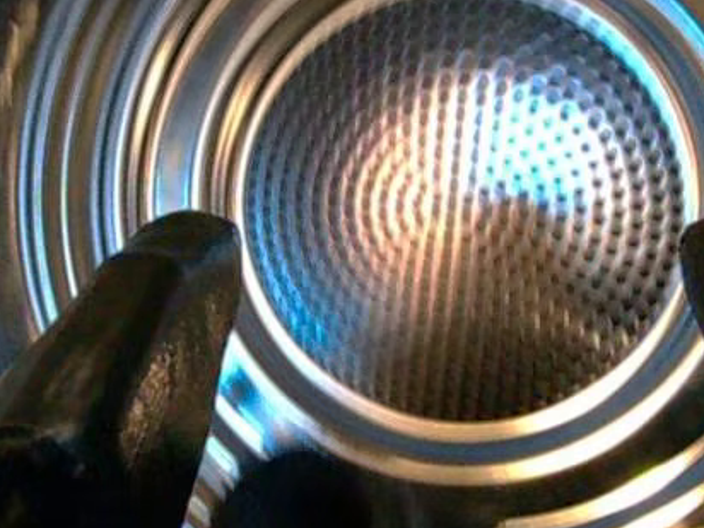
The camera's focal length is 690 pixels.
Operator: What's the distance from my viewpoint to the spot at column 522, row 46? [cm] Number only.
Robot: 43.8
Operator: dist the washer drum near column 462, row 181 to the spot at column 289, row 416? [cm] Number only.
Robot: 20.5
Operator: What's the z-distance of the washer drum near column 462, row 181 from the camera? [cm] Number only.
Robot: 46.1
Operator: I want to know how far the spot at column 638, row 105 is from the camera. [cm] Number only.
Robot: 42.6
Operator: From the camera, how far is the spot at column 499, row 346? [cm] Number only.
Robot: 47.4
